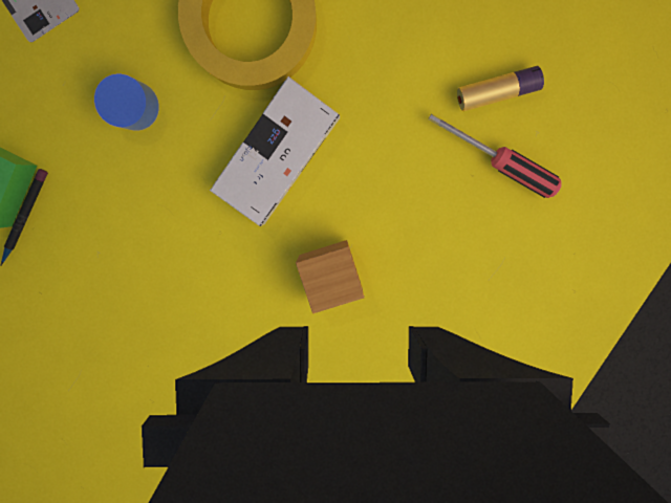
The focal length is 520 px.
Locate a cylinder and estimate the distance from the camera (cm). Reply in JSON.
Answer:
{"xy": [126, 103], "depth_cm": 43.1}

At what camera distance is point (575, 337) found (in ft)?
1.614

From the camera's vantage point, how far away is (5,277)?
485 mm

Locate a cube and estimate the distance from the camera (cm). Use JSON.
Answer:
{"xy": [329, 277], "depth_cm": 43.7}

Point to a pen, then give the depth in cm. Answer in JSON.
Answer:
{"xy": [24, 213], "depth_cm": 46.9}

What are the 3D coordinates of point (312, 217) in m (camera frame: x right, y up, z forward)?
(-0.021, 0.031, 0.476)

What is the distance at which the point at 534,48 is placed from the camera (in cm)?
45.4

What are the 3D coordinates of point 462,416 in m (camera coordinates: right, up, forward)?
(0.021, -0.028, 0.087)

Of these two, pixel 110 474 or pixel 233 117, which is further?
pixel 110 474

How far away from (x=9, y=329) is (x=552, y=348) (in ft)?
1.699

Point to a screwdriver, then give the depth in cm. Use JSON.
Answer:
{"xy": [512, 163], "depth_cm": 44.8}

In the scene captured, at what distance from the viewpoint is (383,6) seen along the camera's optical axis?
0.450 metres

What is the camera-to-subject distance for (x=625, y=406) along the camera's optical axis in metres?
1.152

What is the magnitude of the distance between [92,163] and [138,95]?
0.086m

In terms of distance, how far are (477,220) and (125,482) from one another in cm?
43.0

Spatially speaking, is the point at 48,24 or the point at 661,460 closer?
the point at 48,24

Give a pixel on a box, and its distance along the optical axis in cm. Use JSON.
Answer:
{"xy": [275, 152], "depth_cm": 44.0}

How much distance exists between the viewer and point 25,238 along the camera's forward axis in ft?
1.574

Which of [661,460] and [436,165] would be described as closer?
[436,165]

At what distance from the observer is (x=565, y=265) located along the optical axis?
0.482m

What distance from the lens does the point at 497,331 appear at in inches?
19.34

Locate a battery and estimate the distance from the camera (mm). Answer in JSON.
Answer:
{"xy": [500, 88], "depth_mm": 439}

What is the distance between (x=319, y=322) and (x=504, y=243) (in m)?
0.188
